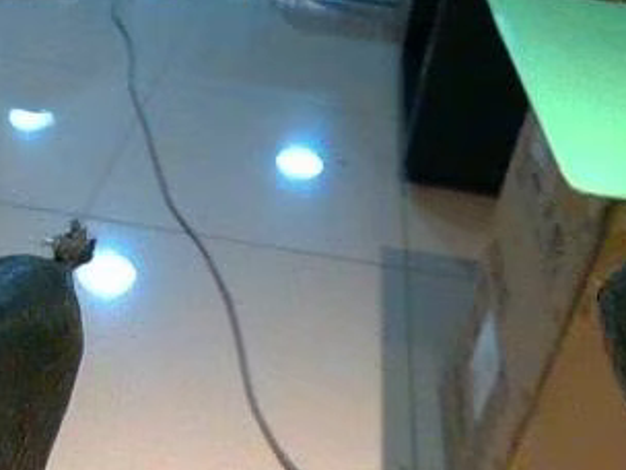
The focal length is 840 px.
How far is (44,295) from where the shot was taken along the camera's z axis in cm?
9.1

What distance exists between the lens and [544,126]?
61.3cm

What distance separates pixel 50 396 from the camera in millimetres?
92

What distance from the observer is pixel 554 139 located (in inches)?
23.49

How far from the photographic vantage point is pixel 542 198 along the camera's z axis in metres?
0.84

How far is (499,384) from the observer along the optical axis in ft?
2.96

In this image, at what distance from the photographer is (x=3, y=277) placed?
0.09 metres

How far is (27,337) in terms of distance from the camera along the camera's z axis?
0.09 meters

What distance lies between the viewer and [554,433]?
0.80 metres
